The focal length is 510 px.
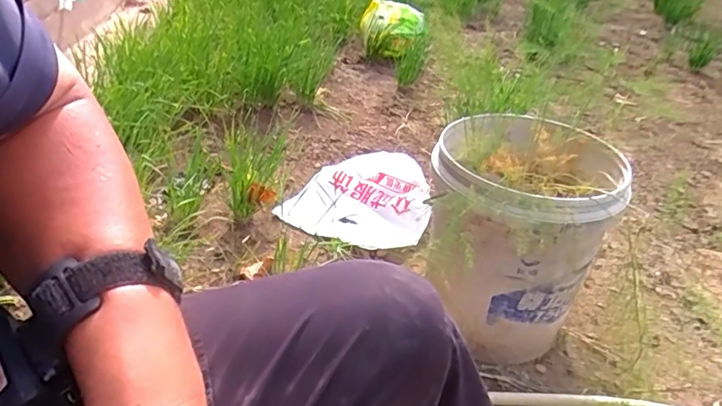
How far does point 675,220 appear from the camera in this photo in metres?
1.27

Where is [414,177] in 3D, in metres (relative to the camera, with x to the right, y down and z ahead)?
(0.135, -0.065, 1.278)

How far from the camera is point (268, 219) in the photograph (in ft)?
4.01

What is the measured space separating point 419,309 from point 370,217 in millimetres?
869

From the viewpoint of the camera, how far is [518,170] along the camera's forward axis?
0.84 metres

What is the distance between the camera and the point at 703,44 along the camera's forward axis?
6.724 ft

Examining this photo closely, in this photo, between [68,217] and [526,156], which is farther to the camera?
[526,156]

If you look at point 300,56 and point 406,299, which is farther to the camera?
point 300,56

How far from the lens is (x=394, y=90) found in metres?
2.02

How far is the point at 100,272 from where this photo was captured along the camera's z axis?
25.9cm

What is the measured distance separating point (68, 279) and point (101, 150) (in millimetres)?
84

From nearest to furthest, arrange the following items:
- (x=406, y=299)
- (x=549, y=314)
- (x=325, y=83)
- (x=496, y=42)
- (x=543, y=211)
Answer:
(x=406, y=299) < (x=543, y=211) < (x=549, y=314) < (x=325, y=83) < (x=496, y=42)

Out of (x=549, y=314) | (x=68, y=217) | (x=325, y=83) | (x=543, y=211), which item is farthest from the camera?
(x=325, y=83)

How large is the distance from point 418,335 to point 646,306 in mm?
874

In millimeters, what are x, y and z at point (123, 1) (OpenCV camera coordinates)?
(-1142, -970, 2461)

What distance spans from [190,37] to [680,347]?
168.2cm

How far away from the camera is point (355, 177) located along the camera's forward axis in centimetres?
131.0

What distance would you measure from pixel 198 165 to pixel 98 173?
1.04 m

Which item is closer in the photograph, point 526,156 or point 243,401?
point 243,401

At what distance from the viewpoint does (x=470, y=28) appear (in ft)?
8.50

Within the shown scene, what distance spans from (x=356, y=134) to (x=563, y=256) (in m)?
0.98

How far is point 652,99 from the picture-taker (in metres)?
1.82

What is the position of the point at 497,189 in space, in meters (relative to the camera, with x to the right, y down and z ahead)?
(0.189, -0.018, 0.705)
